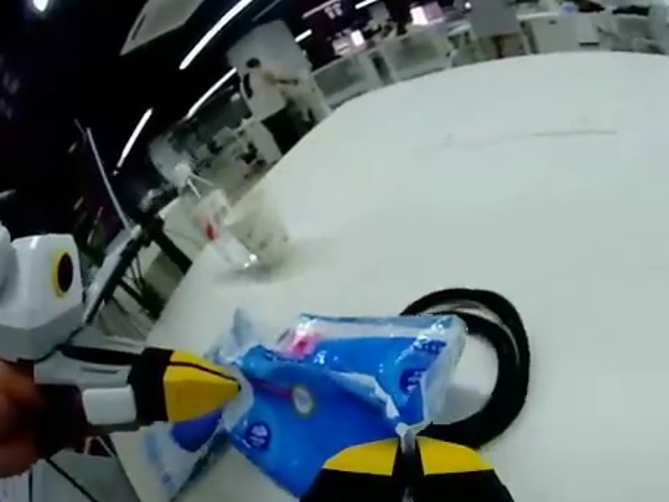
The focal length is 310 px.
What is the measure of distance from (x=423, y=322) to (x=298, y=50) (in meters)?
4.856

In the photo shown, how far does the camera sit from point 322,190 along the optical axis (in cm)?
50.3

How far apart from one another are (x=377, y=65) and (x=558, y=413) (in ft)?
11.014

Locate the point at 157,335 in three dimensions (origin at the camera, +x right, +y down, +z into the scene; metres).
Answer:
(-0.338, 0.140, 0.499)

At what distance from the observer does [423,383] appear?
11.3 centimetres

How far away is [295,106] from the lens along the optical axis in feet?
10.795

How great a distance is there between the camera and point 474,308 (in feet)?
0.616

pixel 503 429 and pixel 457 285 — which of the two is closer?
pixel 503 429

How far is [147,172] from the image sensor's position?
4263 millimetres

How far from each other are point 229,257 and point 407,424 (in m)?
0.390

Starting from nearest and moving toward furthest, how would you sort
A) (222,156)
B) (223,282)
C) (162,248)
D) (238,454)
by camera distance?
1. (238,454)
2. (223,282)
3. (162,248)
4. (222,156)

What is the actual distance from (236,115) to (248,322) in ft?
15.184

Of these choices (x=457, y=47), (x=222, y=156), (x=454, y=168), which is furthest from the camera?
(x=222, y=156)

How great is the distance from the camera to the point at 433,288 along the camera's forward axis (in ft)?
0.766

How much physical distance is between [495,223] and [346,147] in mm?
421

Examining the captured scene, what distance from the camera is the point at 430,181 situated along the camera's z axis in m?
0.352

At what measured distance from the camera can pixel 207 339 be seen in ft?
1.225

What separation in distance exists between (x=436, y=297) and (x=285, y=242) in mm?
230

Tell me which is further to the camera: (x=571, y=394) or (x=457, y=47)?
(x=457, y=47)

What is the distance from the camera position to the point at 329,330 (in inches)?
6.76

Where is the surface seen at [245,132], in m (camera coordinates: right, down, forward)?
(-1.254, -1.605, 3.912)

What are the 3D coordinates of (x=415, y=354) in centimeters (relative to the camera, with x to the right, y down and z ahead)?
(3.4, 4.4, 12.5)

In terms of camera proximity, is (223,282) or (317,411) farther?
(223,282)
